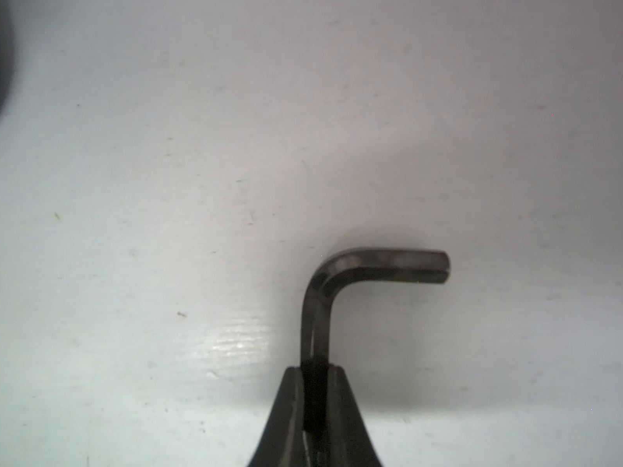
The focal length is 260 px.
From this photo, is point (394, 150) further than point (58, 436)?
No

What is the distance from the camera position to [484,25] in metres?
0.087

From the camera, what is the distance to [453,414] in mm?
105

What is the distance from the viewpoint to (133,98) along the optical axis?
3.69 inches

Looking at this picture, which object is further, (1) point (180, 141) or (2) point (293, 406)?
(1) point (180, 141)

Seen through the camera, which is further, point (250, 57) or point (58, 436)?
point (58, 436)

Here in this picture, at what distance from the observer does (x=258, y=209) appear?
98 millimetres

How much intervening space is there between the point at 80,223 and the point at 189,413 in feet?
0.279

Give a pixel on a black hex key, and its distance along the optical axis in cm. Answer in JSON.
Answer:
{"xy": [341, 271], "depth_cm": 8.7}

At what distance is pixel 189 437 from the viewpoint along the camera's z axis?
11.3 centimetres

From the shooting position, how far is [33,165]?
9.8cm

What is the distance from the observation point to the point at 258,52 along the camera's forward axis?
91mm

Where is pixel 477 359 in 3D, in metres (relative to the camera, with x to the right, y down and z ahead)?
(0.064, 0.045, 0.102)

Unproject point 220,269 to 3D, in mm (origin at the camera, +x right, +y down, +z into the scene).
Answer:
(-35, 13, 101)

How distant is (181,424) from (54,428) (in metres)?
0.059

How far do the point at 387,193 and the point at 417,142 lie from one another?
19 millimetres

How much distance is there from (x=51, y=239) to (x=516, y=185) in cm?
17.6

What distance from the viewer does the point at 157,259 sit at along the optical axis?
0.333ft
